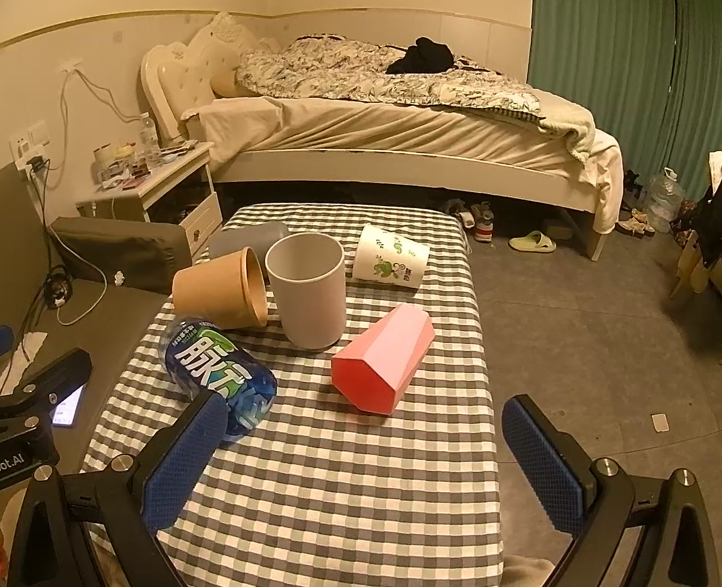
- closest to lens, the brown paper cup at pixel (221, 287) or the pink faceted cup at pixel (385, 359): The pink faceted cup
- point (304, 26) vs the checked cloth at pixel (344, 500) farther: Point (304, 26)
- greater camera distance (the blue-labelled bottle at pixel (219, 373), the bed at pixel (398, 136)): The bed
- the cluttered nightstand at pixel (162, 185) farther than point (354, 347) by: 670 mm
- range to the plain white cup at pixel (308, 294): 277 mm
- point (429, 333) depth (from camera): 307 mm
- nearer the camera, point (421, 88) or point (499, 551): Point (499, 551)
